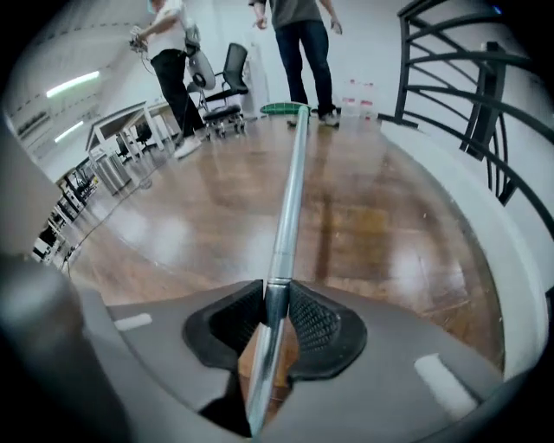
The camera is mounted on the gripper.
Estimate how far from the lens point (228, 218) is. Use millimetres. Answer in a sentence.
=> Point (228, 218) sits 319 mm from the camera.
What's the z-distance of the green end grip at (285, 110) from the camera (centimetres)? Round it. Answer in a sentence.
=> The distance between the lens and the green end grip at (285, 110) is 25 cm.
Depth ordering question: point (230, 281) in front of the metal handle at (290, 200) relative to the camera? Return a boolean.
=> False
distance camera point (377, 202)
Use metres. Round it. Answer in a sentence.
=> From the viewpoint of this photo, point (377, 202) is 0.30 m away.
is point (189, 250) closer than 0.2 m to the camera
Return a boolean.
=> False
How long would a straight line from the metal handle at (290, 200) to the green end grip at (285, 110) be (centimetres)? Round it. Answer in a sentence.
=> The 3D distance between the metal handle at (290, 200) and the green end grip at (285, 110) comes to 26 cm.
